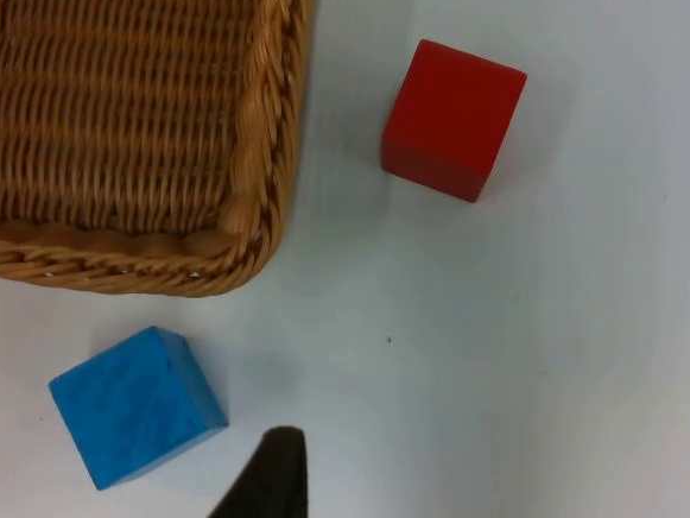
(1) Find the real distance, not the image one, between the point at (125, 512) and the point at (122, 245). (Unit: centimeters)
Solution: 12.3 cm
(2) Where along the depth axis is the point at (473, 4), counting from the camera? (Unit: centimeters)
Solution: That's 37.3 cm.
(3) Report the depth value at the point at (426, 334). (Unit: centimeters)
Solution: I'd estimate 34.0 cm.
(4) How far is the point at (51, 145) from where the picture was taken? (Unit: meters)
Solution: Roughly 0.349 m from the viewpoint.
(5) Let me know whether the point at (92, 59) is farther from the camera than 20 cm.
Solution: yes
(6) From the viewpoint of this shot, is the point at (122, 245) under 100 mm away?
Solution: no
